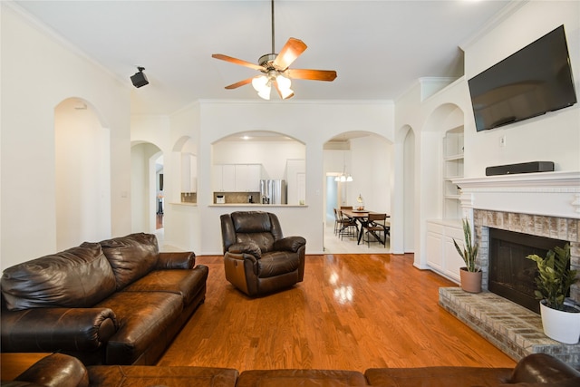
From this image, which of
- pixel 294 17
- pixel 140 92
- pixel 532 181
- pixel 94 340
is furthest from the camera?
pixel 140 92

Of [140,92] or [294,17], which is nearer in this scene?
[294,17]

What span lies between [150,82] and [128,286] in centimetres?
350

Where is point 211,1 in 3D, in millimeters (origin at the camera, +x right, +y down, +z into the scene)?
(-762, -1866, 2600)

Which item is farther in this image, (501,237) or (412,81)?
(412,81)

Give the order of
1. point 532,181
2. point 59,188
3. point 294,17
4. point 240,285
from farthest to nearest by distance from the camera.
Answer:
point 59,188, point 240,285, point 294,17, point 532,181

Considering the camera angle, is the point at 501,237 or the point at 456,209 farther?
the point at 456,209

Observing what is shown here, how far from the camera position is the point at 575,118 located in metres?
2.21

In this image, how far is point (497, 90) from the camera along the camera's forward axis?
2.83 m

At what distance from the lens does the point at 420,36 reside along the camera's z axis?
3.23 m

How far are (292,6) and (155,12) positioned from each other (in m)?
1.42

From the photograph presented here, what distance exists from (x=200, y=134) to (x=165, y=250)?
2.75m

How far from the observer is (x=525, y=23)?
2.64m

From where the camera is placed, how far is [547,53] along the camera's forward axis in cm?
231

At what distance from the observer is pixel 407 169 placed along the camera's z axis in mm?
5715

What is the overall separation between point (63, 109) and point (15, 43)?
5.96ft

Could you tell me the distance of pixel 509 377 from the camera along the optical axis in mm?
1280

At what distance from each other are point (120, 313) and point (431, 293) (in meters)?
3.54

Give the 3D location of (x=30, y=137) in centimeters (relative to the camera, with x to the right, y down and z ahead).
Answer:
(-271, -59, 279)

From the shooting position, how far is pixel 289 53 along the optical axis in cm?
235

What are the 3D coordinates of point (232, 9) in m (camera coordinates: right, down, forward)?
(-0.59, -1.87, 2.72)

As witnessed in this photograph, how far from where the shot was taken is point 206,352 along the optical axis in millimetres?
2268

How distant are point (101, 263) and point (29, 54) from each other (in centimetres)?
237
